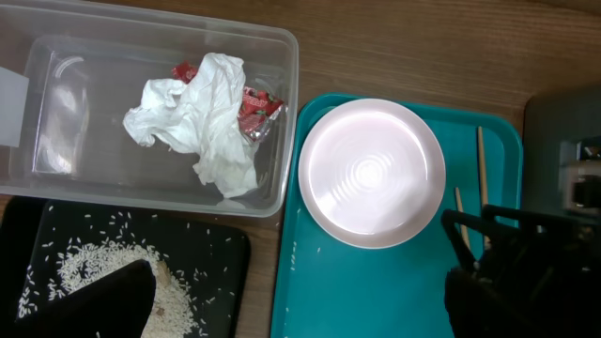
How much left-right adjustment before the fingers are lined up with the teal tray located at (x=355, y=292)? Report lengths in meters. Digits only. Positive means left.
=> -0.069
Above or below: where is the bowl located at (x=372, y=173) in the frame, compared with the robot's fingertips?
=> above
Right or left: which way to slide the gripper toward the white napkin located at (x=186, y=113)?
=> left
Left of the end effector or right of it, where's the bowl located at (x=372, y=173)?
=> right
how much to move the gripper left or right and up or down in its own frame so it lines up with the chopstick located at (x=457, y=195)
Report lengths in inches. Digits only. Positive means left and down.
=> [-8.2, 5.4]
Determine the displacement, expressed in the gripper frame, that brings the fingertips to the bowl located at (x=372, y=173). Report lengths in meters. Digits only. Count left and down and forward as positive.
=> [-0.092, 0.106, 0.284]
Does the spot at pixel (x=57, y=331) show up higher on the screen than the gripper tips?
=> no
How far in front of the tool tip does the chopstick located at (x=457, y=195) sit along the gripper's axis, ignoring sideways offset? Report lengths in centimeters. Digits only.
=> 27.8
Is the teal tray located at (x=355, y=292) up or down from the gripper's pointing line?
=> down
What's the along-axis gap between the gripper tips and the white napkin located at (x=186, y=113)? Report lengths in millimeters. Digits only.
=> 267
